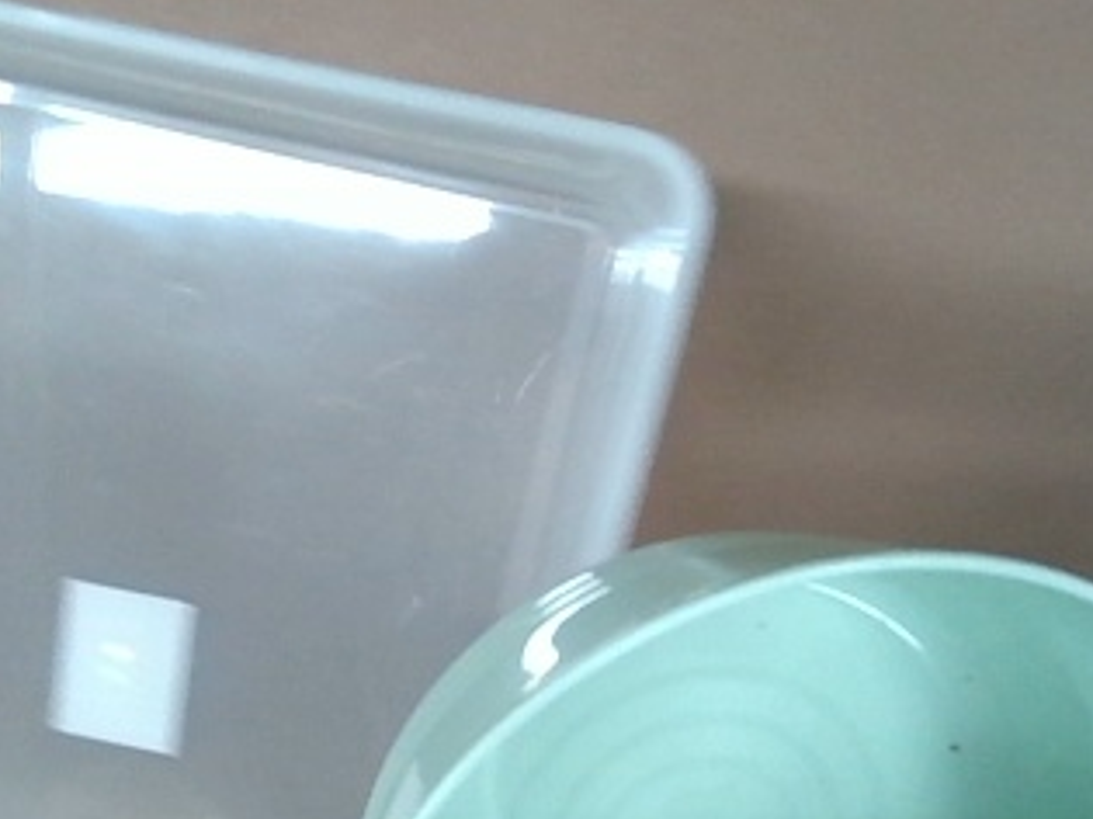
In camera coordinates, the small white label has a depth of three hundred seventy-seven millimetres.
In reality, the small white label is thirty-seven millimetres wide.
